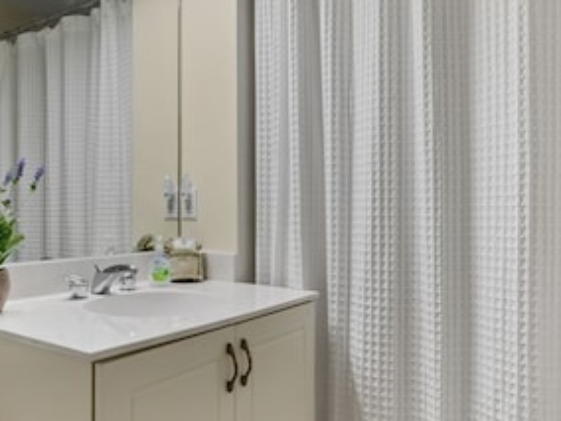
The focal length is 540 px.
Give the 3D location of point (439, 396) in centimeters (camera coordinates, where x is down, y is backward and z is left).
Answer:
(54, -170, -44)

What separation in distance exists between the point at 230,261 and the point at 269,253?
0.48 ft

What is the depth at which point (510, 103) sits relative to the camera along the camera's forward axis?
5.29 ft

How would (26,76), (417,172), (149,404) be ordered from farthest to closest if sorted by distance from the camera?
(417,172), (26,76), (149,404)

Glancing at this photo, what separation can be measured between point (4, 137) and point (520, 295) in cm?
146

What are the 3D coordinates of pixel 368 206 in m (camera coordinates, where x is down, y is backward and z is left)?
(-0.01, -1.79, -0.25)

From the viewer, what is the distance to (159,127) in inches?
78.2

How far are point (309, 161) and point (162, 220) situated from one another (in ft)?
1.89

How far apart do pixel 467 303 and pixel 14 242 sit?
4.24 feet

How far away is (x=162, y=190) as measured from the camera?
1.99 meters

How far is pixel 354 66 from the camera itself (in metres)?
1.84

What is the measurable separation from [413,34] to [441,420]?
3.75ft

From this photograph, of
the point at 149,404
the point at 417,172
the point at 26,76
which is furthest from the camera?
the point at 417,172

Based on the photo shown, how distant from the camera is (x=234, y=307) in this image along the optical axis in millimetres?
1496

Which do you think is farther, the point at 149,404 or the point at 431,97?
the point at 431,97

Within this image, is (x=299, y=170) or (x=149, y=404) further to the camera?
(x=299, y=170)

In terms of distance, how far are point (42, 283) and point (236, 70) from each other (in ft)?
3.34

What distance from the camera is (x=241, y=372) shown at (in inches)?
55.2

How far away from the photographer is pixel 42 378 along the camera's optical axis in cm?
104

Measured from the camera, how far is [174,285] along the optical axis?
1.85 metres

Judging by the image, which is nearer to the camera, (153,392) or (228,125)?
(153,392)

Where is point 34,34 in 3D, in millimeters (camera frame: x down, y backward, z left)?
(-536, -1516, 747)

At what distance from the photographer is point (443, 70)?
1.73 meters
